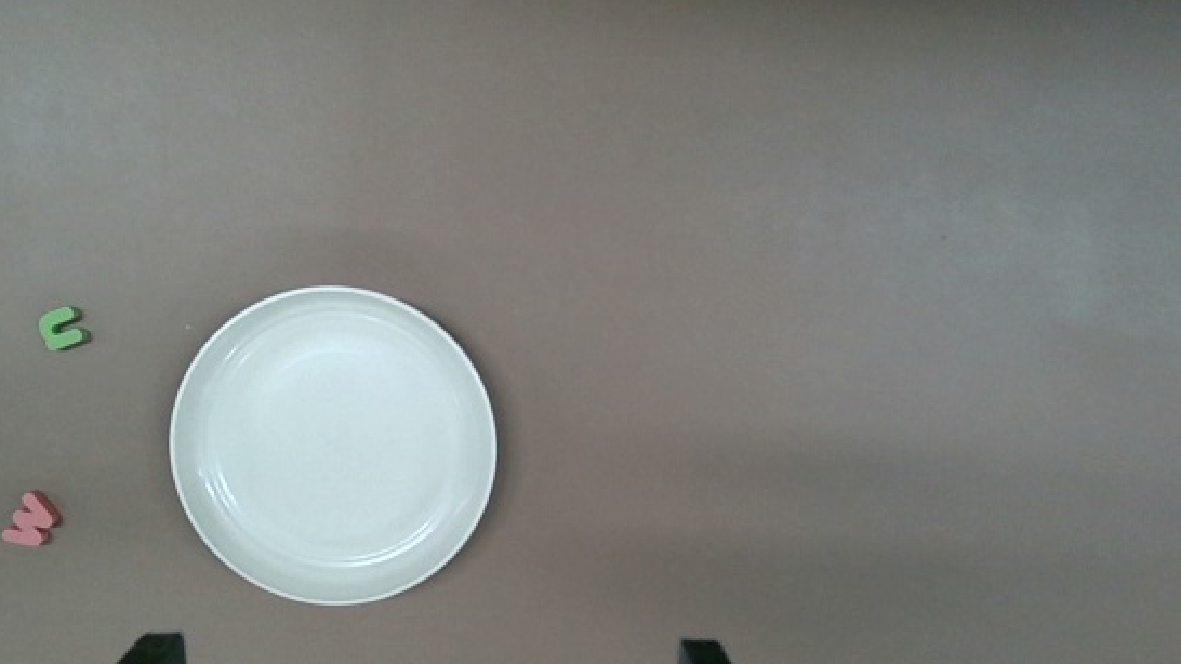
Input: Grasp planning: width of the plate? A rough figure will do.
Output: 198 mm
